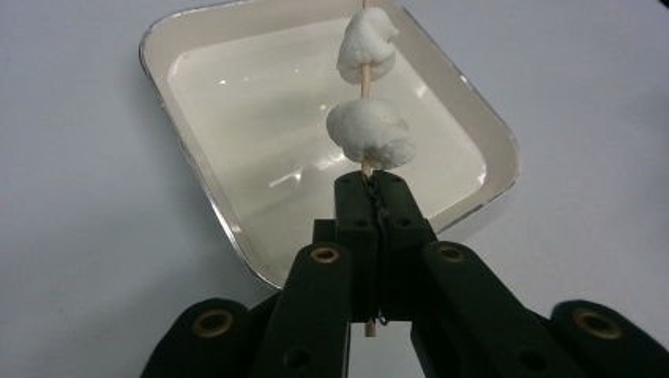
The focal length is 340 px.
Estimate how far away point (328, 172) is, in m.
0.163
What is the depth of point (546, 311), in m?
0.159
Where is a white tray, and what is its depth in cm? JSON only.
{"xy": [240, 57], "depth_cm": 18.2}
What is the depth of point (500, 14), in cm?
26.6
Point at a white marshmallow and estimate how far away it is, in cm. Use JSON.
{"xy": [368, 129], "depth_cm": 10.9}
